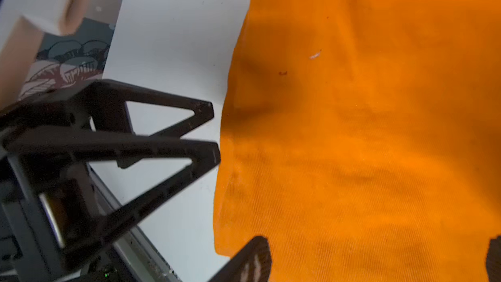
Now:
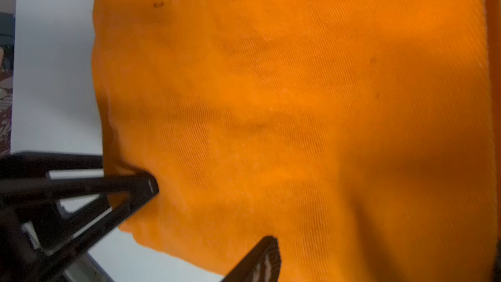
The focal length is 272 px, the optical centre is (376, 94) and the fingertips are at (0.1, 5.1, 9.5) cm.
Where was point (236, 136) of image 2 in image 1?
[342, 185]
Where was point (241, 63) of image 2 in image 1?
[352, 127]
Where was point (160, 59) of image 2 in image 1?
[280, 116]
